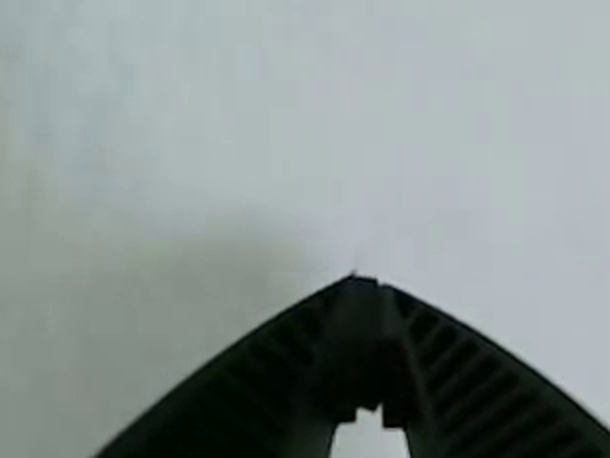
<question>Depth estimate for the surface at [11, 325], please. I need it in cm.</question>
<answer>Maybe 19cm.</answer>
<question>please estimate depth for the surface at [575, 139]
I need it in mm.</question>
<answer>That's 181mm.</answer>
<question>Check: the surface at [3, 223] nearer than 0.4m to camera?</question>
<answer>yes</answer>
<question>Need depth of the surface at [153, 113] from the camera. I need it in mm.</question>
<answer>It's 190mm away.</answer>
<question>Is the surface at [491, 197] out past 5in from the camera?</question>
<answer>yes</answer>
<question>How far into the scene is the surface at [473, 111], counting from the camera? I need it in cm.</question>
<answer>The surface at [473, 111] sits about 18cm away.</answer>
